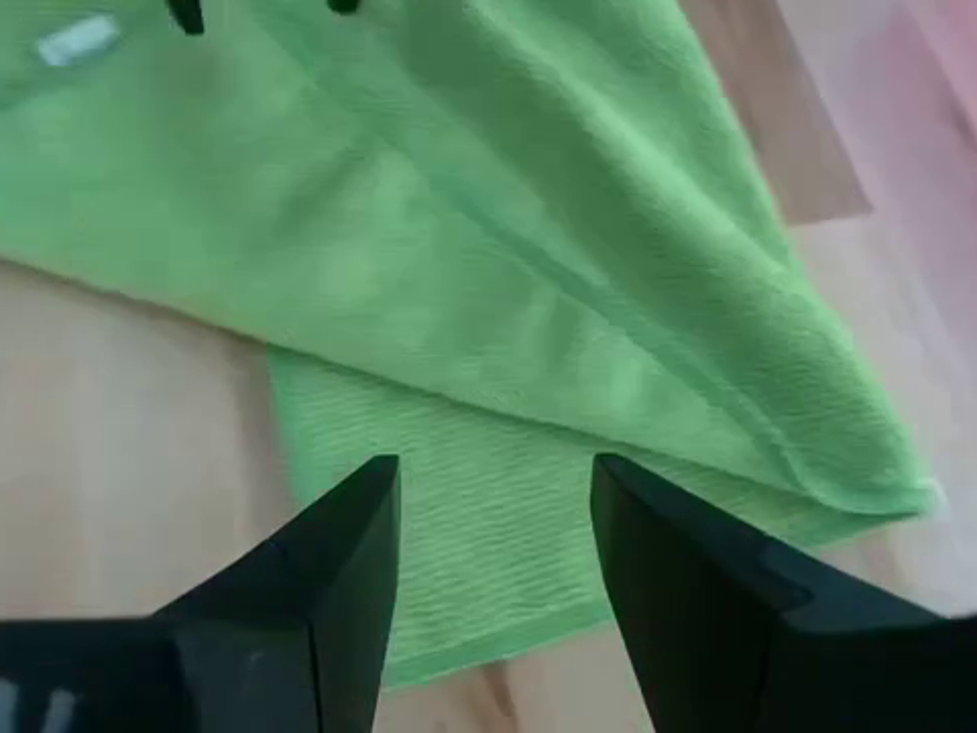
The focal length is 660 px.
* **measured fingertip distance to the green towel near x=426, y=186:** 100 millimeters
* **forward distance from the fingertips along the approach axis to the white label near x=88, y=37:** 104 millimeters
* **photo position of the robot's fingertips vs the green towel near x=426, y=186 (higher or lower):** lower
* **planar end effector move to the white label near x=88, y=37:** 106 millimeters to the left; 78 millimeters up
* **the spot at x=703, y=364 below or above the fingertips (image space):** above
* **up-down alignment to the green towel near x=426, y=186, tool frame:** 39 millimeters up
